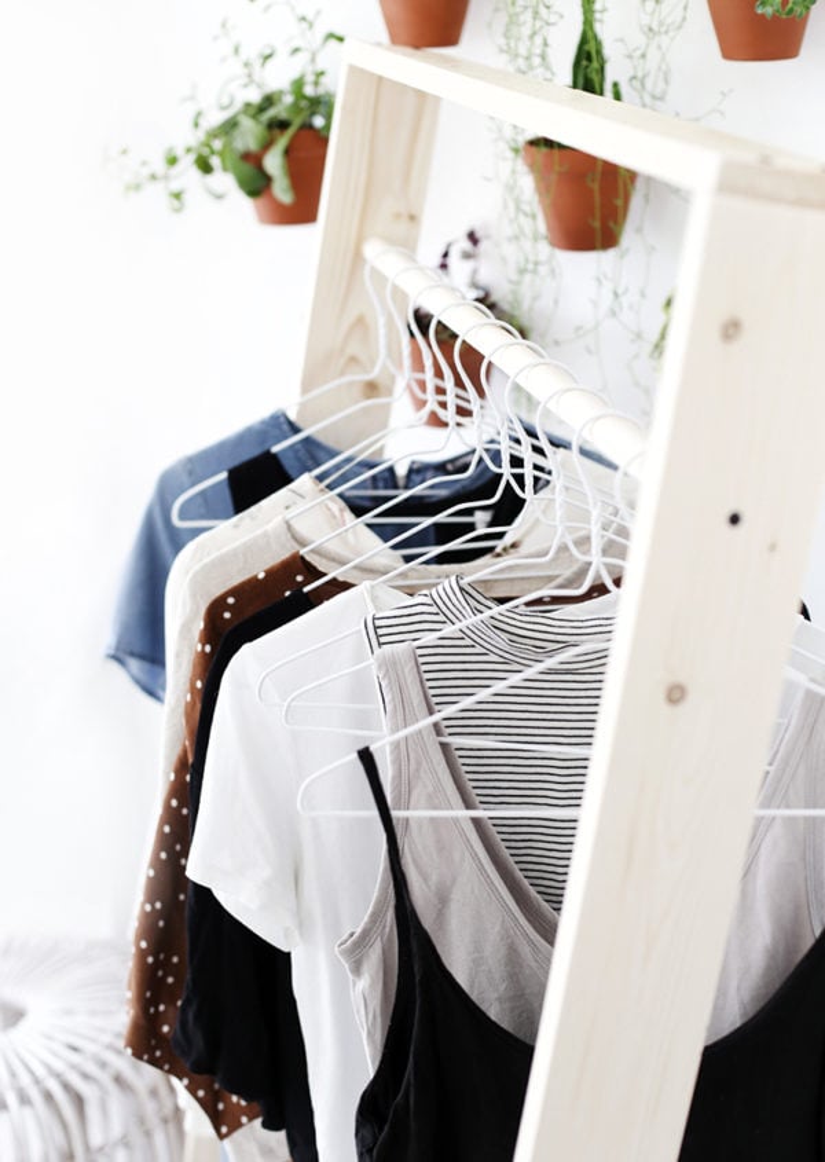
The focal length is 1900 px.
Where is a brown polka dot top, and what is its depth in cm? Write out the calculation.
Pixel: (171, 858)
Edge pixels: (158, 1065), (241, 582)
Span in the image = sqrt((241 - 158)^2 + (1065 - 582)^2) = 490 px
Actual span: about 42.2 cm
Depth = focal length * actual span / span in the image = 1900 * 42.2 / 490 = 163.6 cm
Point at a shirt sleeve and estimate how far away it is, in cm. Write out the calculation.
Pixel: (248, 813)
Edge pixels: (239, 653), (261, 937)
Span in the image = sqrt((261 - 239)^2 + (937 - 653)^2) = 285 px
Actual span: about 21.4 cm
Depth = focal length * actual span / span in the image = 1900 * 21.4 / 285 = 142.7 cm
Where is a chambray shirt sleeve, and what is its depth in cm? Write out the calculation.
Pixel: (169, 541)
Edge pixels: (120, 662), (277, 411)
Span in the image = sqrt((277 - 120)^2 + (662 - 411)^2) = 296 px
Actual span: about 29.1 cm
Depth = focal length * actual span / span in the image = 1900 * 29.1 / 296 = 186.8 cm
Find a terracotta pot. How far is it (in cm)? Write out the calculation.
Pixel: (579, 197)
Edge pixels: (532, 140), (618, 244)
Span in the image = sqrt((618 - 532)^2 + (244 - 140)^2) = 135 px
Actual span: about 12.0 cm
Depth = focal length * actual span / span in the image = 1900 * 12.0 / 135 = 168.9 cm
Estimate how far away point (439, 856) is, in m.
1.347
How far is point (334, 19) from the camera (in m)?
2.123
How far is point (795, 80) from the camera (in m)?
1.591
